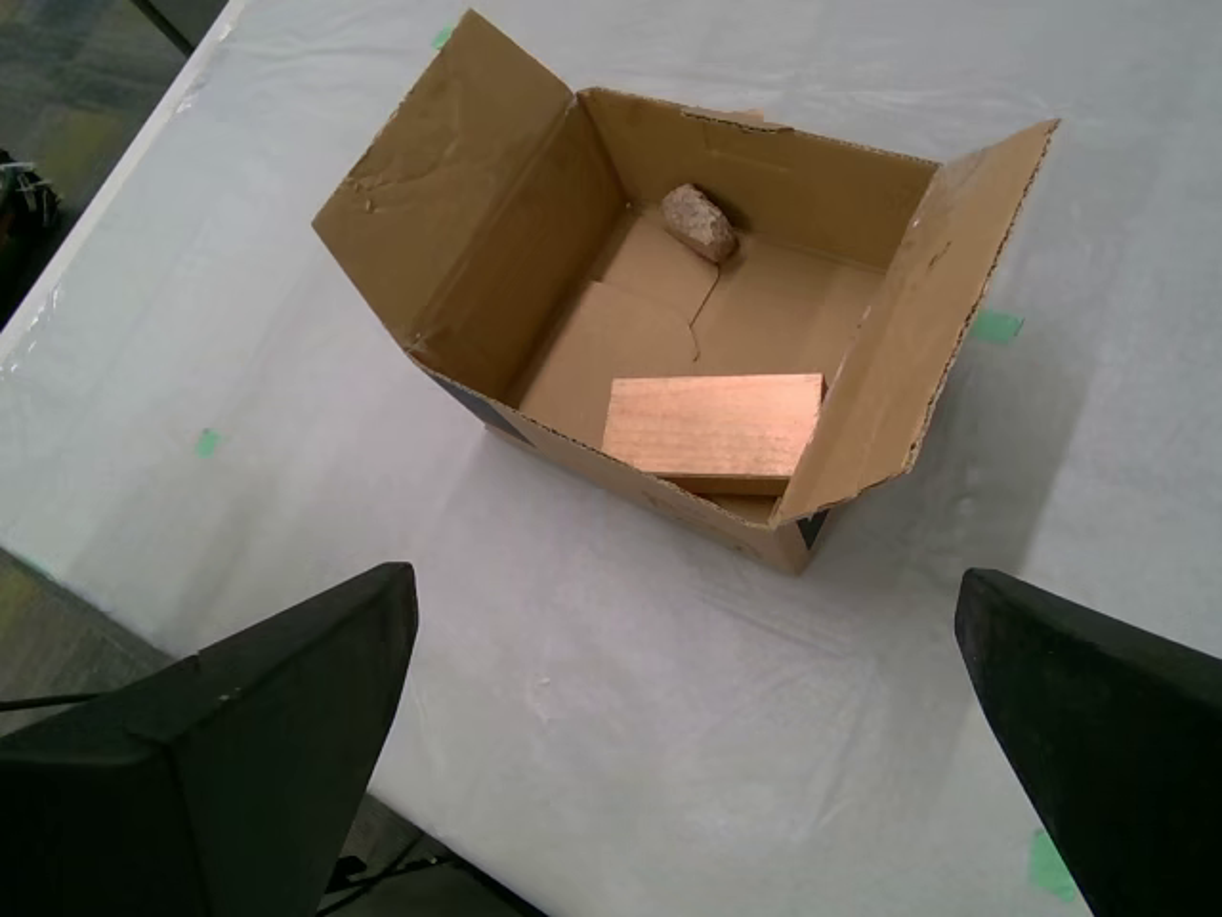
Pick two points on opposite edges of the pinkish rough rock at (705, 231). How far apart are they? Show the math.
Actual size ≈ 6.0 cm
Endpoints: (668, 194), (729, 255)
Apparent size = √((729 − 668)² + (255 − 194)²) = 86 px
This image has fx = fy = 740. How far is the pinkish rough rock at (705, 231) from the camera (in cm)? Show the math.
Distance from the camera = focal length × actual size ÷ apparent size = 740 × 6.0 ÷ 86 = 51.6 cm
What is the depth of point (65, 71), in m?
2.78
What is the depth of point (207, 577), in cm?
55.1
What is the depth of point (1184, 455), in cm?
37.7
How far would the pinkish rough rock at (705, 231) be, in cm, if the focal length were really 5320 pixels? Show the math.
Distance from the camera = focal length × actual size ÷ apparent size = 5320 × 6.0 ÷ 86 = 371.2 cm
